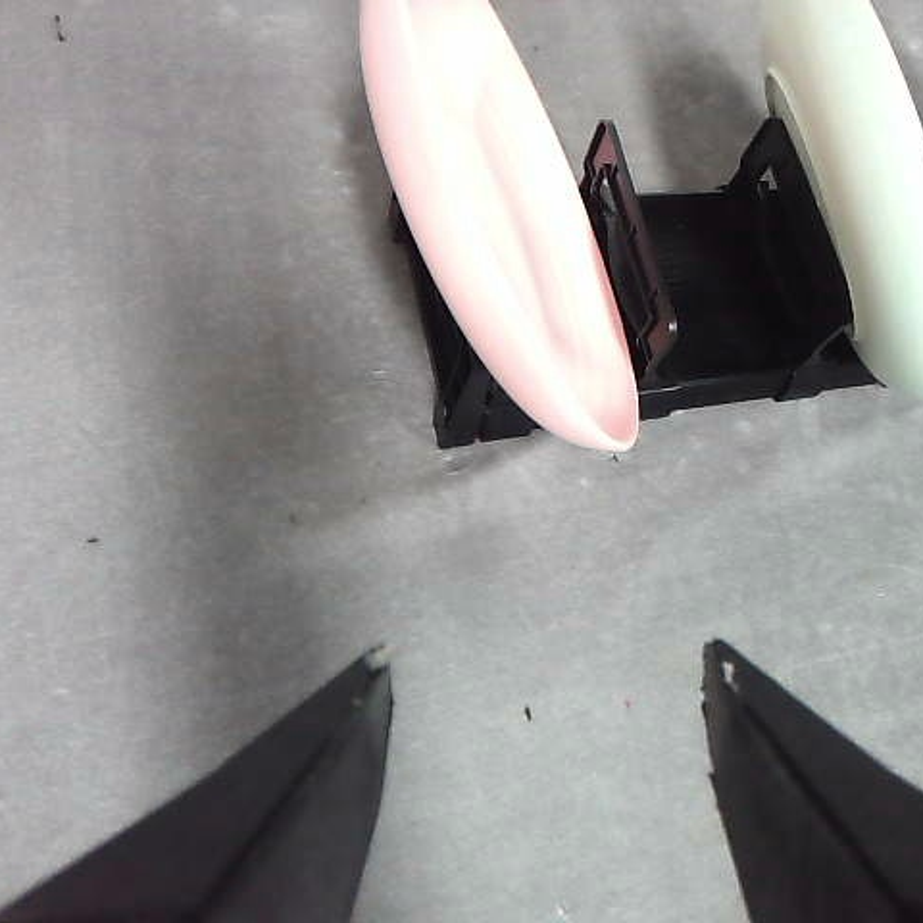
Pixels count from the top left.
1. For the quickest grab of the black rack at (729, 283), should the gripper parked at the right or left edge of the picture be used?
right
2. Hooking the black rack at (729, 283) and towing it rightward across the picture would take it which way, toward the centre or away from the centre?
away from the centre
